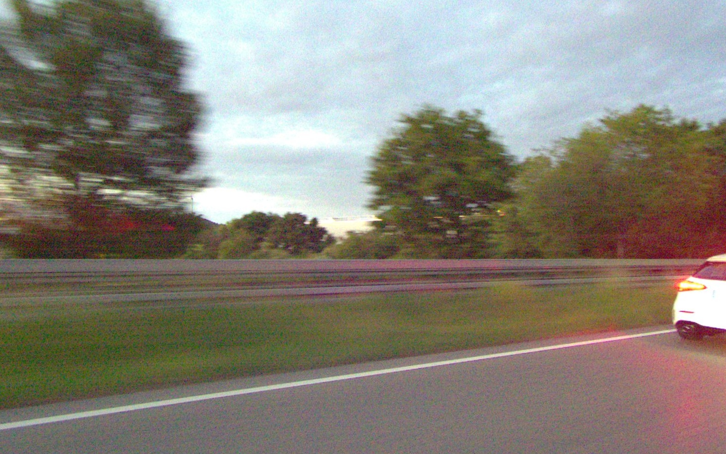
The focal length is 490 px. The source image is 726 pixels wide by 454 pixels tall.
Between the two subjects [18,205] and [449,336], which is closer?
[449,336]

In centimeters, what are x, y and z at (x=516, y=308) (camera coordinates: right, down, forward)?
(293, 151, 936)

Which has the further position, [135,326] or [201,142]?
[201,142]

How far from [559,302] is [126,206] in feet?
52.0

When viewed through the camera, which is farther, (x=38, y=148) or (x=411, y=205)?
(x=411, y=205)

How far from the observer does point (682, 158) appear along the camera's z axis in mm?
34670

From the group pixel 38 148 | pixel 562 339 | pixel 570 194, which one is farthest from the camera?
pixel 570 194

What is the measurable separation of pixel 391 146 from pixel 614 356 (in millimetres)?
22088

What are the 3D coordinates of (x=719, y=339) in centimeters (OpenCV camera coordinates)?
(451, 137, 629)

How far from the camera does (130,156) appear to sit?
17.6m

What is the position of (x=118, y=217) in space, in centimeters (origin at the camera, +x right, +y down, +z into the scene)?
(-933, -34, 1821)

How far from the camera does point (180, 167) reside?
734 inches

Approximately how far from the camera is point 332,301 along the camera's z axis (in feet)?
28.5

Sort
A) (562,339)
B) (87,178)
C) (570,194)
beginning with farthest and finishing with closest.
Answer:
(570,194), (87,178), (562,339)

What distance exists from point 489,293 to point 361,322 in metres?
3.87

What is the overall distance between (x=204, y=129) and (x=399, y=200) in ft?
40.1

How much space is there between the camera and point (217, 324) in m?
6.46

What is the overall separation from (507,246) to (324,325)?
148ft

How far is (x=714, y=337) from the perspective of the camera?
567cm

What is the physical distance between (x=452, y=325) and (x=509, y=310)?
2430mm

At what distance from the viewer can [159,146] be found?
17.9m

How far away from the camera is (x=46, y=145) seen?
51.5ft

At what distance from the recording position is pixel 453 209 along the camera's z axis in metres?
28.0
